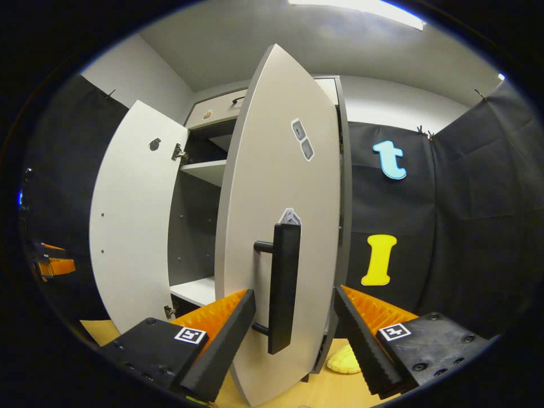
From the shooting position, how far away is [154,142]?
422 mm

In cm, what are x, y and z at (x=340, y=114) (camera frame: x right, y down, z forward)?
(15.7, -24.5, 36.3)

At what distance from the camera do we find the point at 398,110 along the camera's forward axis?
3.573 feet

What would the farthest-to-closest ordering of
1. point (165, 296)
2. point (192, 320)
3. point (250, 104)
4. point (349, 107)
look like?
point (349, 107) → point (165, 296) → point (250, 104) → point (192, 320)

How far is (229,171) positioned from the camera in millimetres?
153

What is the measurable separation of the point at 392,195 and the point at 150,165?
1064 millimetres

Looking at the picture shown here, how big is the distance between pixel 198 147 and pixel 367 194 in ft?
2.748

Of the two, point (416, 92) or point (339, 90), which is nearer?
point (339, 90)

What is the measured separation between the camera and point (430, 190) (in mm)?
736

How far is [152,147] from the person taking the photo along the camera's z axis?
42.0 cm

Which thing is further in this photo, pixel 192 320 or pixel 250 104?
pixel 250 104

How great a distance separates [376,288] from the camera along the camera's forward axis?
2.456ft

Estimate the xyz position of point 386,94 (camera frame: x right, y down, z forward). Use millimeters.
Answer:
(1040, -1205, 1159)

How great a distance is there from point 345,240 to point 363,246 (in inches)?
24.87

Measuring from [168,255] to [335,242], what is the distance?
1.633 feet

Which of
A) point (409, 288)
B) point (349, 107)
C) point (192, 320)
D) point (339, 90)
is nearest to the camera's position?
point (192, 320)

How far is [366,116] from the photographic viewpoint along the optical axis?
1138 mm

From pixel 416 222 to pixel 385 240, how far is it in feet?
0.711

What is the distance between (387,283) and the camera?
0.736 meters

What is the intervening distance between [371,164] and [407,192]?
0.275 meters

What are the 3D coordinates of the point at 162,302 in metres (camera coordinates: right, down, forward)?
(-0.358, 0.346, 0.418)

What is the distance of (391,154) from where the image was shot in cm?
84.6

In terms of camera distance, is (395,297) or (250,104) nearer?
(250,104)
